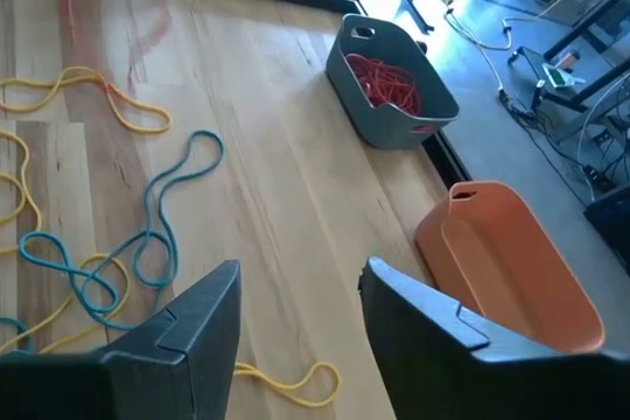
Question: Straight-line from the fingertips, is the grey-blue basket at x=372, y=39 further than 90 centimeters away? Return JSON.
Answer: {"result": false}

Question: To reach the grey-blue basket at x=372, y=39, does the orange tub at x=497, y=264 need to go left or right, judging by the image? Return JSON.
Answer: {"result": "left"}

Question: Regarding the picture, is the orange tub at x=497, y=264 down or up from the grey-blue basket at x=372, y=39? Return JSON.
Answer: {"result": "down"}

